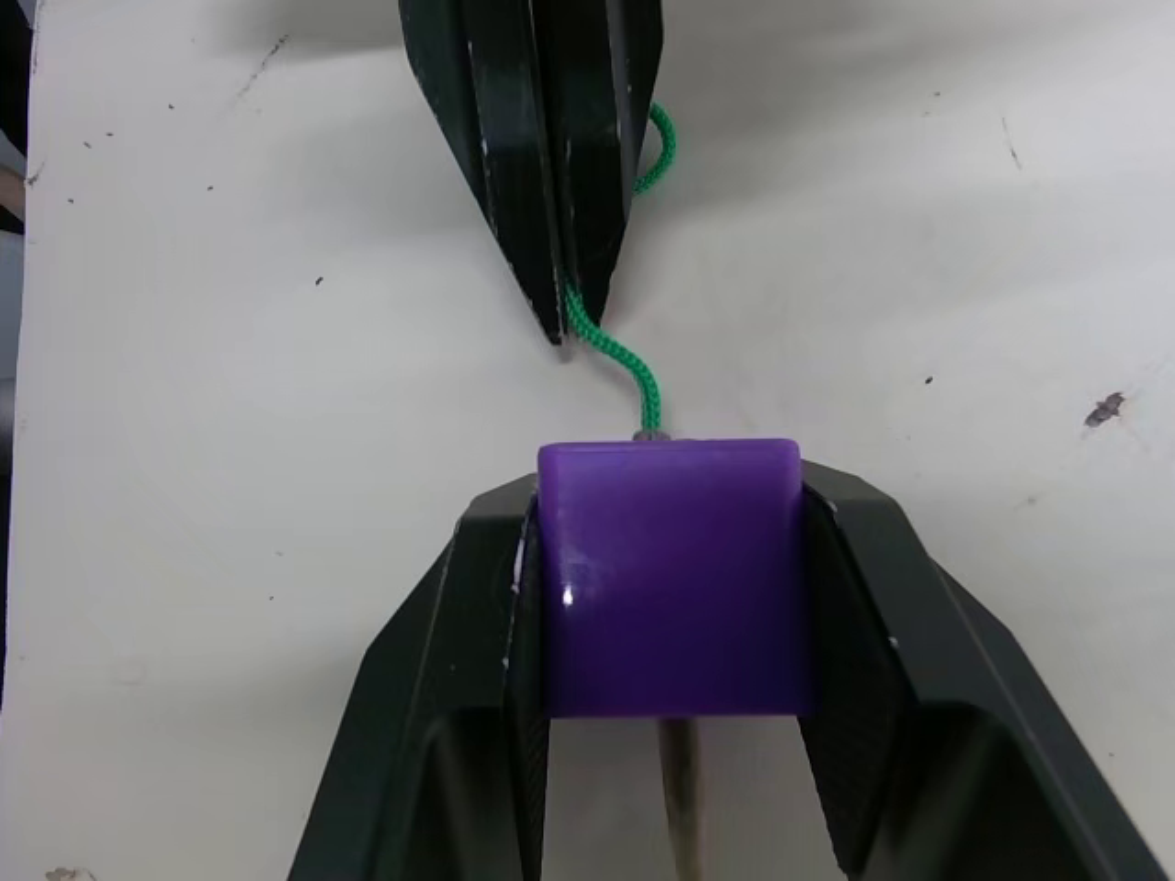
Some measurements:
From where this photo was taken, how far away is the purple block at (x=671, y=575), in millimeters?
About 77 mm from the camera.
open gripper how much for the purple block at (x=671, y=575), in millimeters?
Around 27 mm, I'd say.
